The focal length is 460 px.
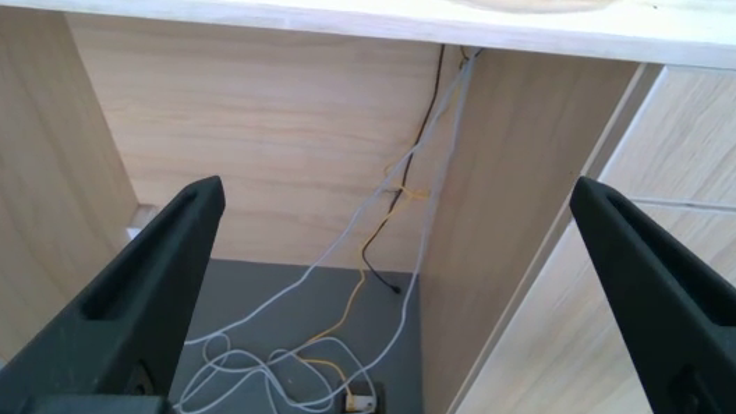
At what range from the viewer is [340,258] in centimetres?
127.9

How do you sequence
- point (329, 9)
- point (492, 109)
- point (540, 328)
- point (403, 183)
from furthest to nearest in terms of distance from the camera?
1. point (403, 183)
2. point (492, 109)
3. point (540, 328)
4. point (329, 9)

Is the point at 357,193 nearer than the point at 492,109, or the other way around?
the point at 492,109

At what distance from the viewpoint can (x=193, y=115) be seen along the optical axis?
0.97 meters

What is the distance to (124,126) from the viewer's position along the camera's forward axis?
1.00m

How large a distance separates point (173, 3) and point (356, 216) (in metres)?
0.89

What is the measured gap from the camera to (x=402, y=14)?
11.48 inches

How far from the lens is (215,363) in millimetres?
1110

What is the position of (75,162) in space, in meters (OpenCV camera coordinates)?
(-0.565, -0.086, 0.902)

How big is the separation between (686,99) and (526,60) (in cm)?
28.8

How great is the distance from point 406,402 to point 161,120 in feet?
2.72

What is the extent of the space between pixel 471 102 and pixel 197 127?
1.880 ft

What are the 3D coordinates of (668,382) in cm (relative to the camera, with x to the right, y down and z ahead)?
(5.9, 3.5, 9.3)

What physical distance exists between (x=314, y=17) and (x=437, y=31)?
7.7 cm

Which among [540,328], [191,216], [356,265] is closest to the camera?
[191,216]

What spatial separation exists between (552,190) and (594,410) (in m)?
0.48

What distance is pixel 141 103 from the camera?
3.143ft

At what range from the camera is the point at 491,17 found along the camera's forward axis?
0.30m

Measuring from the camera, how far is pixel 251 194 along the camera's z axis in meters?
1.13

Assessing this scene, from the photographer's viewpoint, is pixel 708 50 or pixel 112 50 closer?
pixel 708 50

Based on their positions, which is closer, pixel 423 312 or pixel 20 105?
pixel 20 105

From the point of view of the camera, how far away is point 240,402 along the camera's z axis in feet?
3.49

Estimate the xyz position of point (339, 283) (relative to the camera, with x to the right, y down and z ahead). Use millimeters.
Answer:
(-78, 207, 1261)
